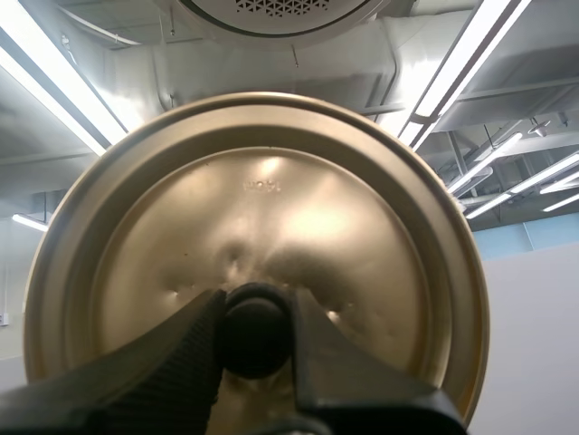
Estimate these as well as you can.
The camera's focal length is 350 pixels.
### How far back from the lens is the spot at (557,96)?
The camera is 2.51 meters from the spot at (557,96).

### depth from camera for the spot at (3,116)
It's roughly 1.86 meters from the lens.

### How far away does the spot at (71,176) sit from the point where this was shot?
Estimated at 2.49 meters.

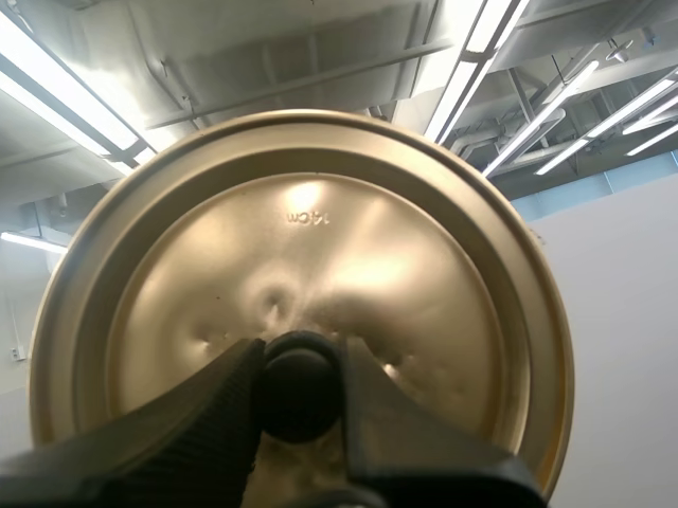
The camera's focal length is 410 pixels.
### How far back from the lens is the spot at (229,118)?
The camera is 2.28 meters from the spot at (229,118).

### depth from camera for the spot at (130,103)
It's roughly 1.97 meters from the lens.

### How far away does the spot at (509,58) sit from the point where this was shot?
Estimated at 2.48 meters.

